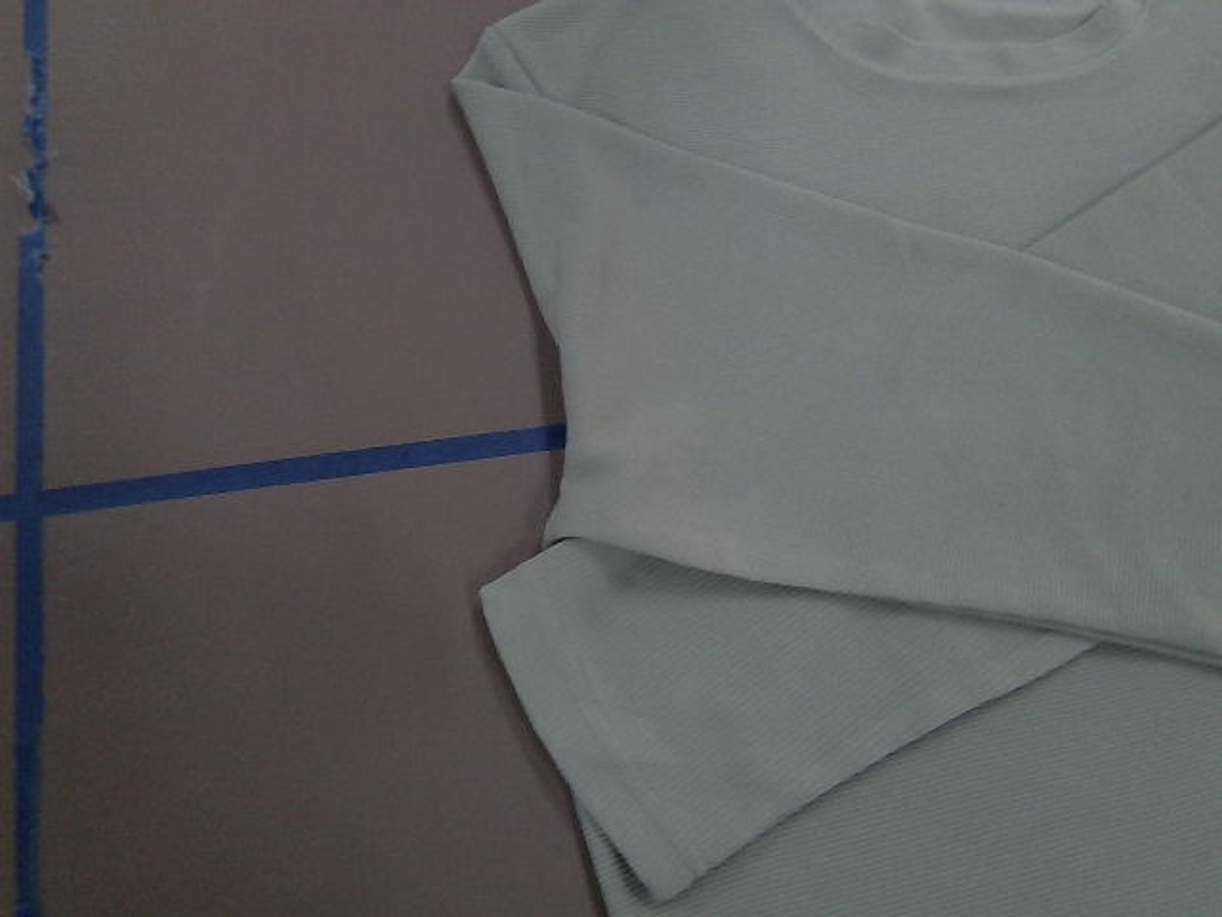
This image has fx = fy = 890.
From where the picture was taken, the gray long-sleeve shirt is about 334 mm away.
